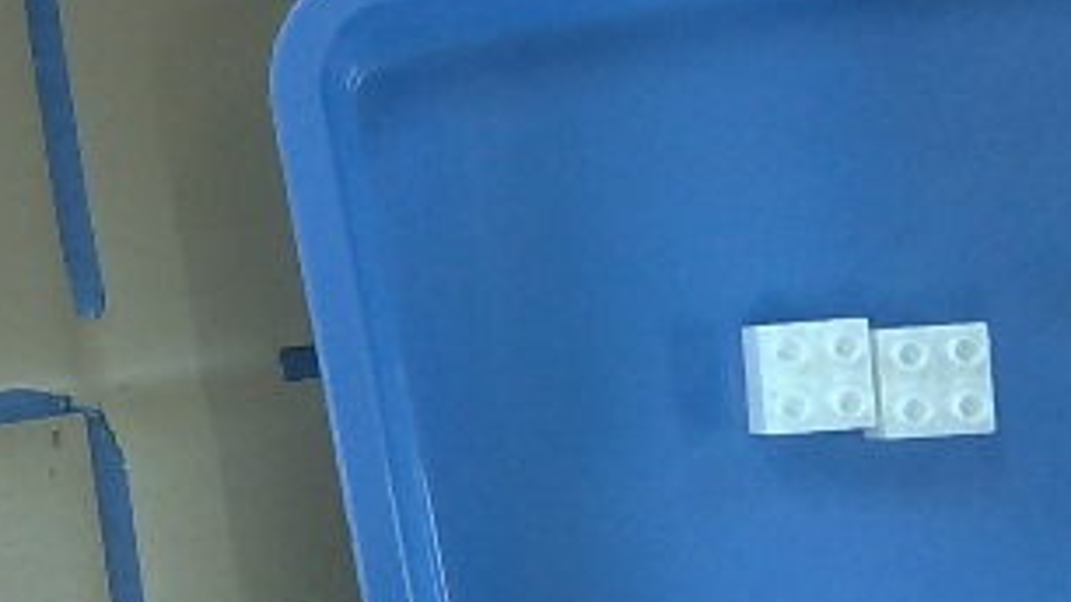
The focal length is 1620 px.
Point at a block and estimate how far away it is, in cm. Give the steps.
Pixel: (810, 383)
Endpoints: (748, 382), (870, 372)
Size in the image = √((870 − 748)² + (382 − 372)²) = 122 px
Physical size ≈ 3.5 cm
Depth = focal length × physical size ÷ size in the image = 1620 × 3.5 ÷ 122 = 46.5 cm
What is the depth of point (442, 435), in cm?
48.9
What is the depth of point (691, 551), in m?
0.488
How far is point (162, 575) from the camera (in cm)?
49.1
